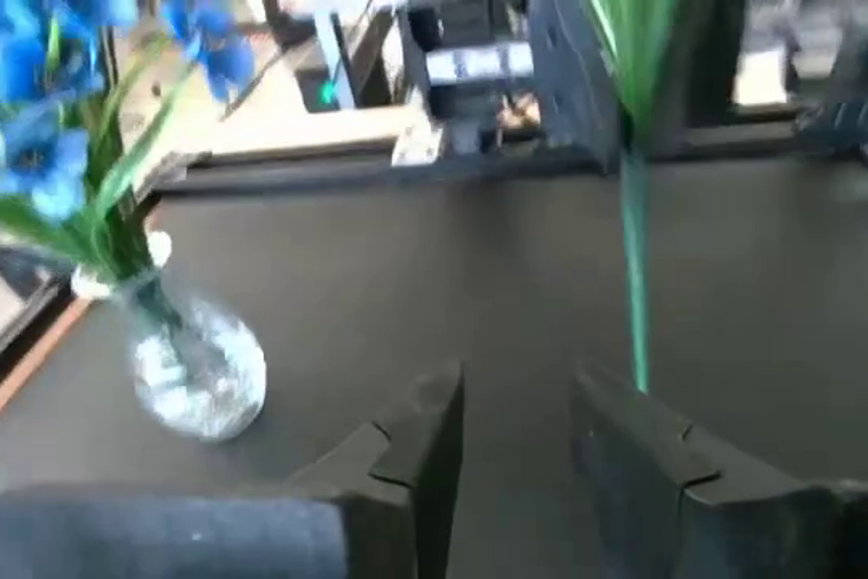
Query: Does the TCP fall short of the bloom near <36, 153> after 1.3 inches along its heading?
Result: yes
Query: To reach the long leaf near <121, 176>, how far do I go left or right, up or down, forward or back?
Result: Reaching the long leaf near <121, 176> means the fingers travel 6.9 inches to the left, 1.0 inches up and 5.8 inches forward.
Query: Which way is the bloom near <36, 153> from the fingertips, left or right, and how far?
Result: To be in line with the bloom near <36, 153>, the fingertips should slide 6.2 inches to the left.
Query: Gripper-frame vertical error to the bloom near <36, 153>?
Result: Viewed through the wrist-mounted camera, the bloom near <36, 153> is displaced vertically from the gripper's boresight by 1.6 inches up.
